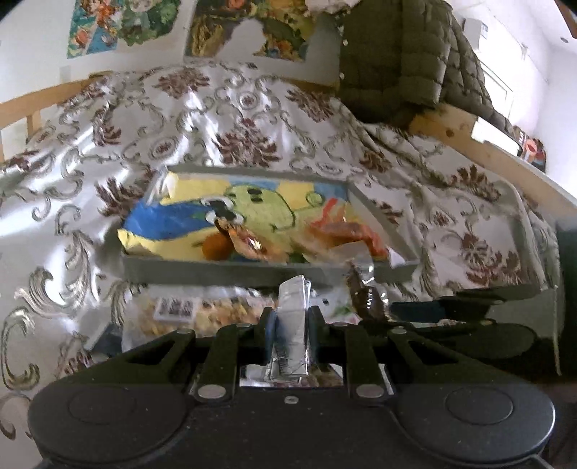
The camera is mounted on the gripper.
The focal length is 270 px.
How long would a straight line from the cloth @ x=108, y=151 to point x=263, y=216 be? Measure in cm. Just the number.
35.7
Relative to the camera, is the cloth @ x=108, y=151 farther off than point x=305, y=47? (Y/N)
N
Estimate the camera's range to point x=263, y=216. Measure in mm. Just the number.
408
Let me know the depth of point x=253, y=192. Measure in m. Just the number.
0.456
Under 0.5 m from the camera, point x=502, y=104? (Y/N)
N
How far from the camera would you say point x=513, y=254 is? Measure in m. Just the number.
0.379
